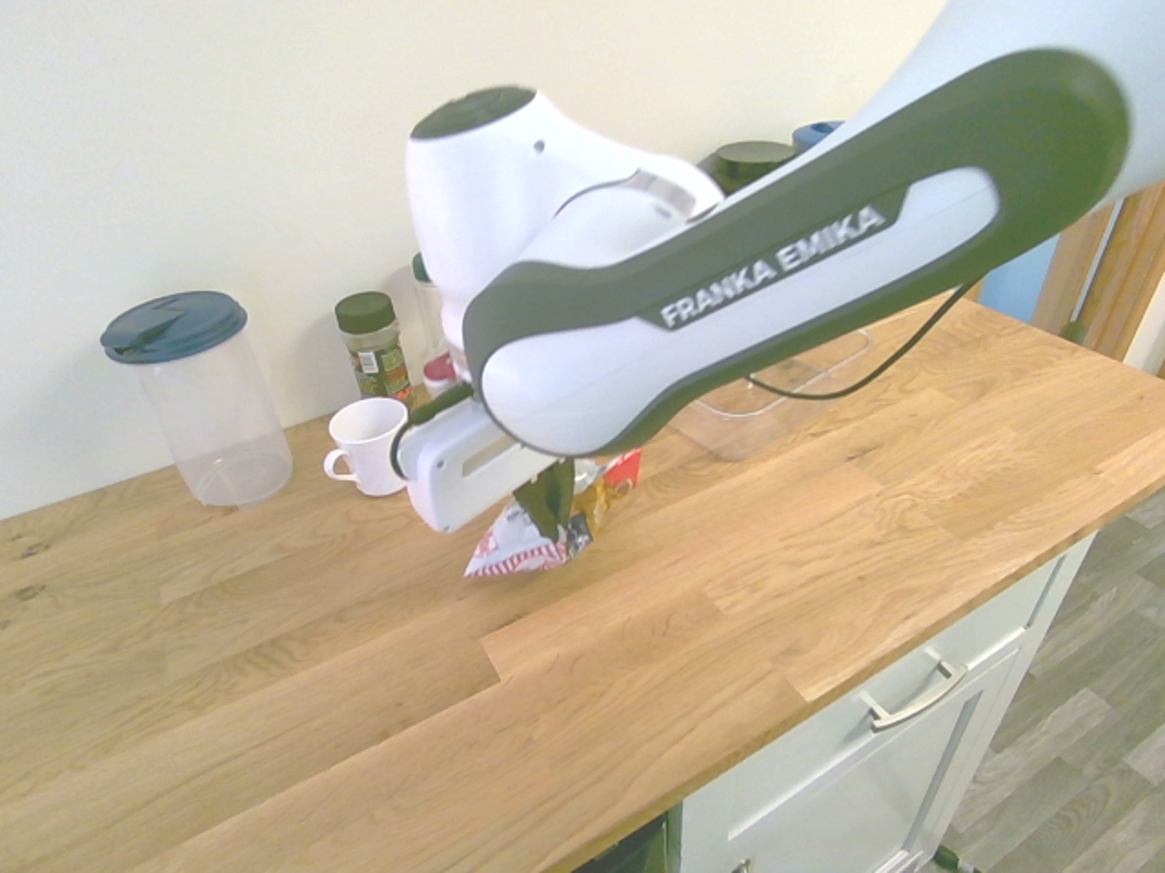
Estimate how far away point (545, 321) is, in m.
0.285
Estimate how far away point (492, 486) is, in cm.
49.2
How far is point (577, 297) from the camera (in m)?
0.279
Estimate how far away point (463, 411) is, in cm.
46.1
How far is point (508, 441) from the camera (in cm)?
48.5
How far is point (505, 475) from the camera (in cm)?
49.6
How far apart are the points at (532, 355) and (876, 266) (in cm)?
13.1
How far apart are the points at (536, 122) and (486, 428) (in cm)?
18.9
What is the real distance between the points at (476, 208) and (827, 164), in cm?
18.9
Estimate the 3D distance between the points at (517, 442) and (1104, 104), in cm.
35.8
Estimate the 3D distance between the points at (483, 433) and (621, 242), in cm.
18.8
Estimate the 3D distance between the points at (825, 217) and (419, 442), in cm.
29.2
